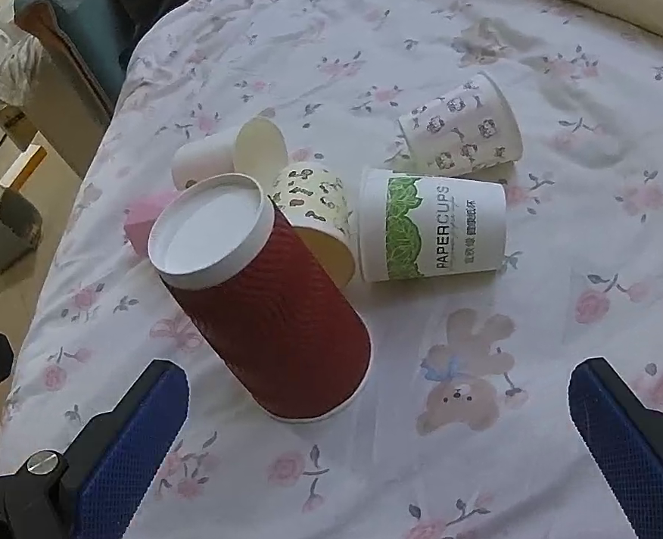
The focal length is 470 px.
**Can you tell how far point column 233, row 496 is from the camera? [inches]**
Roughly 9.5 inches.

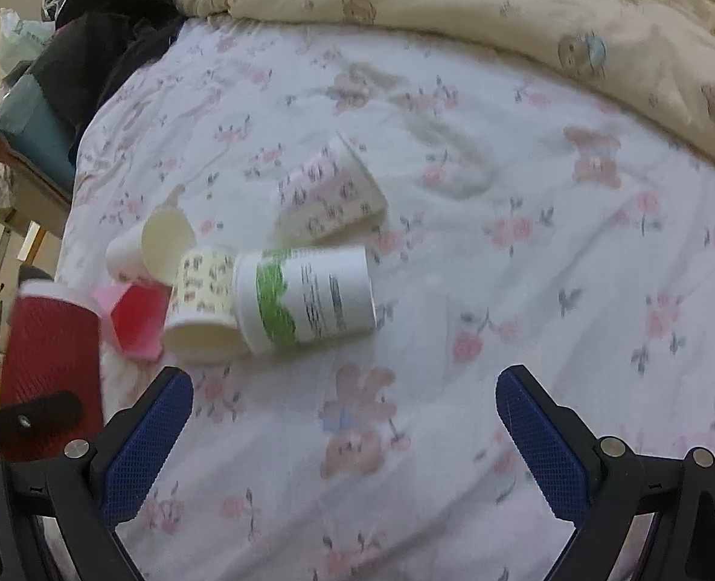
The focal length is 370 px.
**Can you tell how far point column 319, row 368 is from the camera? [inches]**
Roughly 9.9 inches.

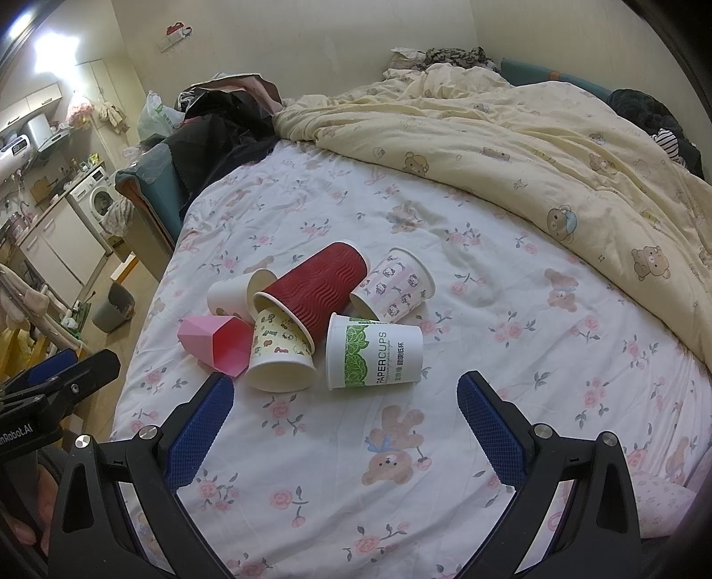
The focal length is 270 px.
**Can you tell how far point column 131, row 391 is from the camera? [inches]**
Roughly 10.9 inches.

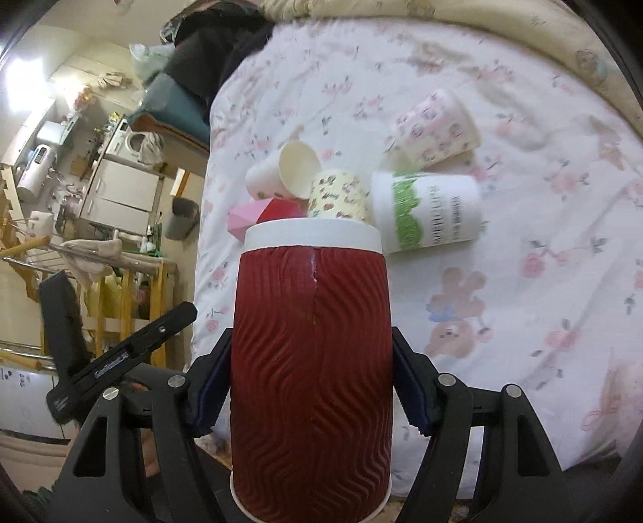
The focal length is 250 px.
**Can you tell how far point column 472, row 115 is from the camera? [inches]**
Roughly 7.5 inches.

